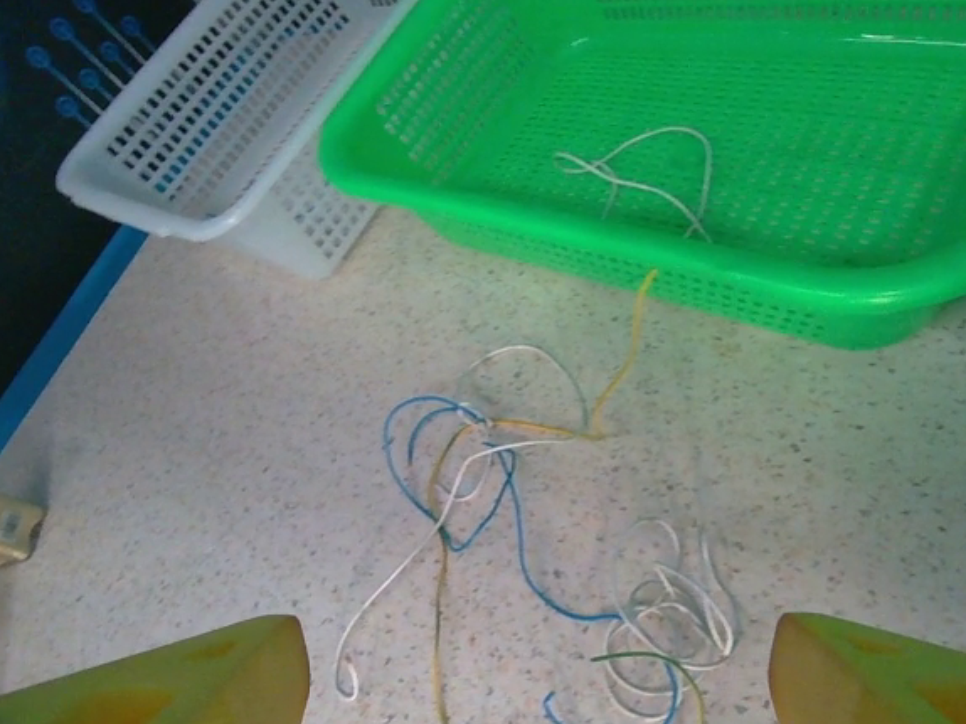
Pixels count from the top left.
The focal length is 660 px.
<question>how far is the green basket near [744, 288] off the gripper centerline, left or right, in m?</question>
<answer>right: 0.076 metres</answer>
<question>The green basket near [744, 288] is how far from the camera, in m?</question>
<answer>0.238 metres</answer>
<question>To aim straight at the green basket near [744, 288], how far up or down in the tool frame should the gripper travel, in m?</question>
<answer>up: 0.004 metres</answer>
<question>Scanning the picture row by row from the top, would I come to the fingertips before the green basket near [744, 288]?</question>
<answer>no</answer>
